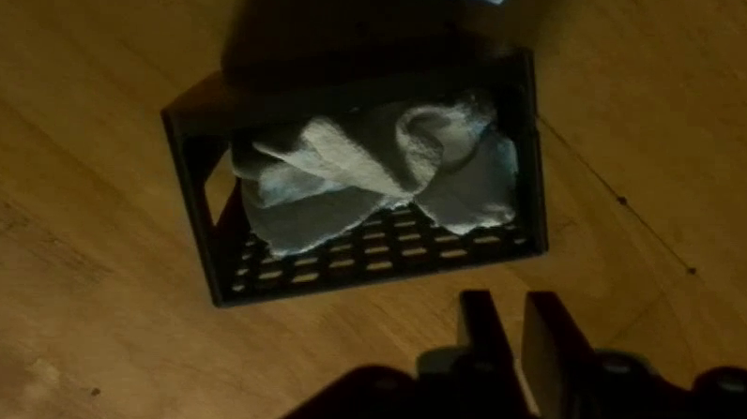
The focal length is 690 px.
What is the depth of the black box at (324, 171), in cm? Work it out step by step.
Real span ~ 13.4 cm
Edges: (183, 195), (537, 137)
Apparent span = sqrt((537 - 183)**2 + (195 - 137)**2) = 359 px
Depth = focal length * real span / apparent span = 690 * 13.4 / 359 = 25.8 cm
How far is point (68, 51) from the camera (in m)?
0.36
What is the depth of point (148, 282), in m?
0.41
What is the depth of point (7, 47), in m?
0.36
